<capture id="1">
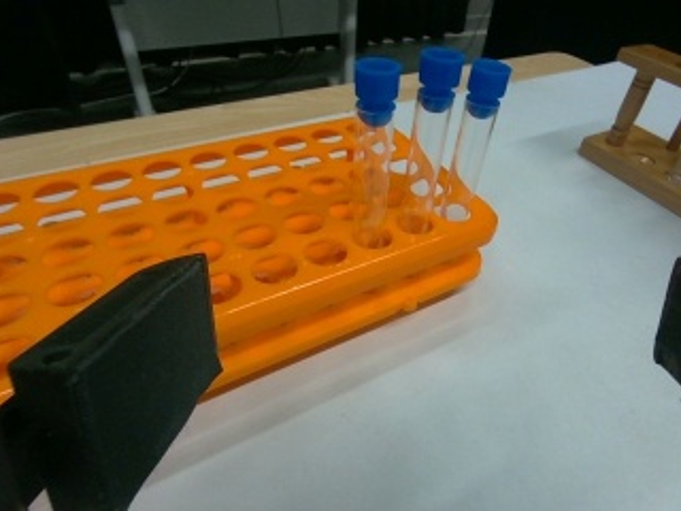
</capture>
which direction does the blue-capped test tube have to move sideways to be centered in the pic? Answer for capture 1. left
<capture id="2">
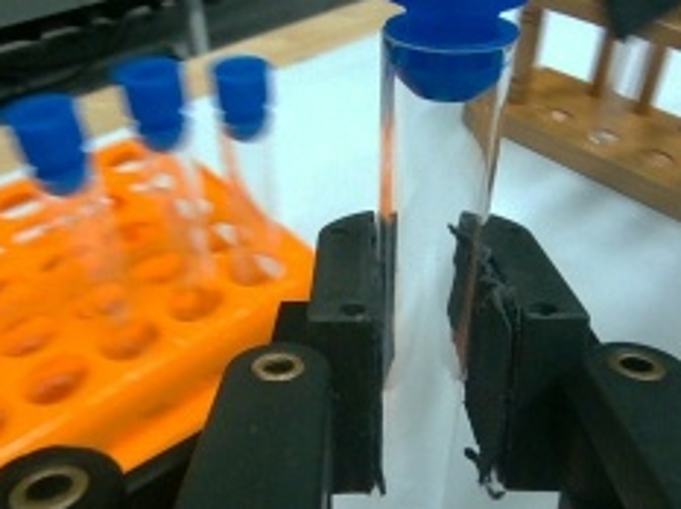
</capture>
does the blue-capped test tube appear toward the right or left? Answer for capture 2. left
